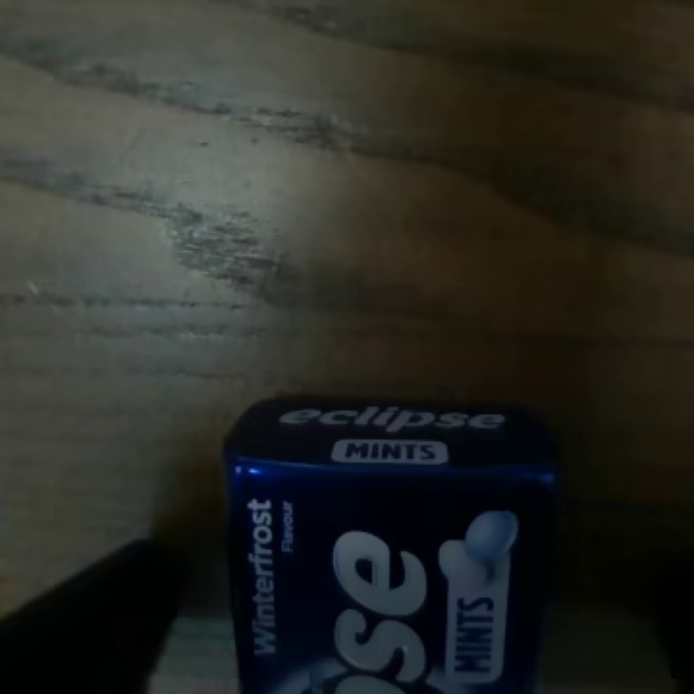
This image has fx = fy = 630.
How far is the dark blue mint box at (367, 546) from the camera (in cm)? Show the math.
Physical size ≈ 3.7 cm
Endpoints: (232, 546), (548, 546)
Apparent size = 548 - 232 = 316 px
Depth = focal length * physical size / apparent size = 630 * 3.7 / 316 = 7.4 cm
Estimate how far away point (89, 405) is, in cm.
9.3
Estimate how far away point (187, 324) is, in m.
0.091
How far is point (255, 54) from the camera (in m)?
0.082
